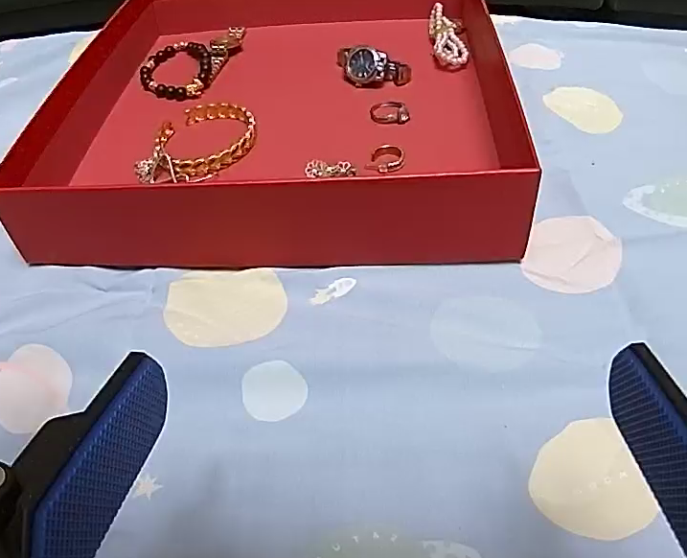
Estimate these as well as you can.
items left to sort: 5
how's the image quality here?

It's bright enough to make things out, but fine detail is a bit soft.

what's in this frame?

An open red box with assorted jewelry in it sits on a light blue patterned cloth, with two blue gripper jaws in the foreground.

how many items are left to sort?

There are 5 items left to sort.

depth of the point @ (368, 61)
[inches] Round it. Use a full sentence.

The point @ (368, 61) sits 13in from the camera.

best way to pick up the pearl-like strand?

Pinch gently and lift slowly.

